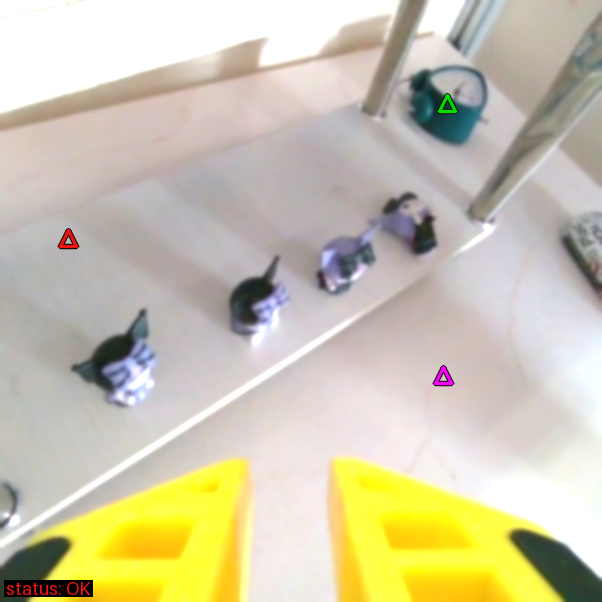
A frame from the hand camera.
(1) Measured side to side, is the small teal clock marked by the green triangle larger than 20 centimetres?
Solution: No.
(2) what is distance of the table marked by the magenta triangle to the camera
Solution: Roughly 46.0 centimetres.
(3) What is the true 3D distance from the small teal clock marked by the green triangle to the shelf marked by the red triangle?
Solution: Roughly 46.2 centimetres.
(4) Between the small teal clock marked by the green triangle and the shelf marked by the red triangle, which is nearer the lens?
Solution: The shelf.
